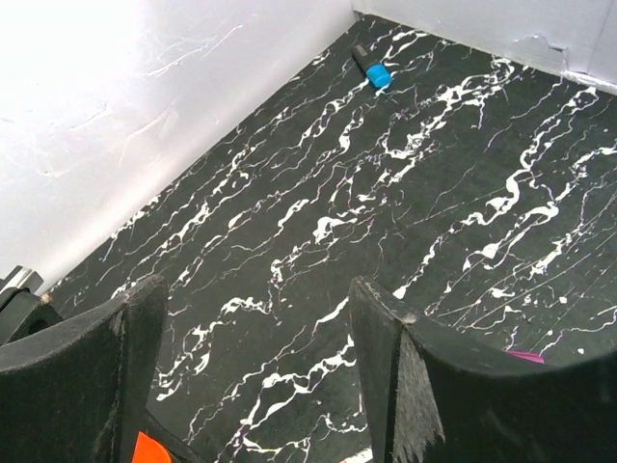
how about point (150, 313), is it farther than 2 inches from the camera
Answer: yep
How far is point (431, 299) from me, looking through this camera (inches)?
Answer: 17.5 inches
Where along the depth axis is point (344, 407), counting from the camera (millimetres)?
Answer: 411 millimetres
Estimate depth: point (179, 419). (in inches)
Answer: 17.6 inches
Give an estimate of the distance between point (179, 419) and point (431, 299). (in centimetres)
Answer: 30.2 centimetres
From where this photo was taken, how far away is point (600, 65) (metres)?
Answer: 0.511 metres
